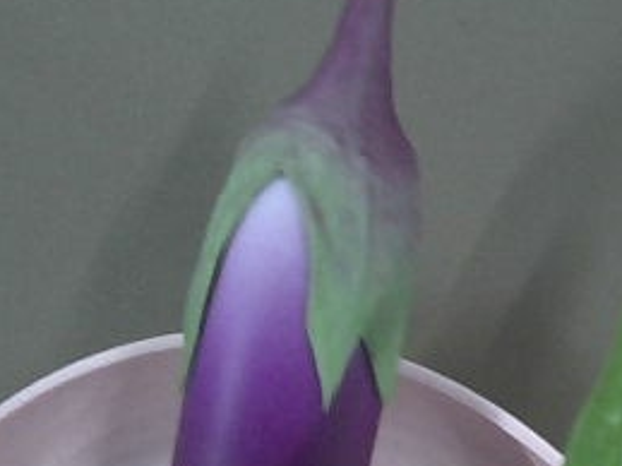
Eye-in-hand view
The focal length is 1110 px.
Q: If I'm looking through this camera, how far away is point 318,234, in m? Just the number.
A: 0.183
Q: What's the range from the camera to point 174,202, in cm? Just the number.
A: 26.9
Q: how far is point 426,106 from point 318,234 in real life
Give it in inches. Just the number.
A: 3.1
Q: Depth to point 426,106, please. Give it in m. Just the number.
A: 0.252
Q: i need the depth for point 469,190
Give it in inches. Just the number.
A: 9.7
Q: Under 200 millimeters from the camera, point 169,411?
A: no
